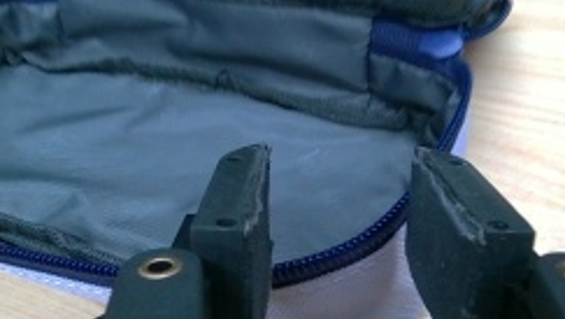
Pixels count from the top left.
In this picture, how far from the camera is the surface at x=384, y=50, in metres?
0.169
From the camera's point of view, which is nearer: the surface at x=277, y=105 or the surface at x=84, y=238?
surface at x=84, y=238
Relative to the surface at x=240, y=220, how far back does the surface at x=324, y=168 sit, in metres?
0.098
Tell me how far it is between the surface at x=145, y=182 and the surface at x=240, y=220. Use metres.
0.113
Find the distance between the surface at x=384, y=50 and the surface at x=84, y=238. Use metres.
0.116
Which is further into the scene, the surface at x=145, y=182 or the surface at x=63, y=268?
surface at x=145, y=182
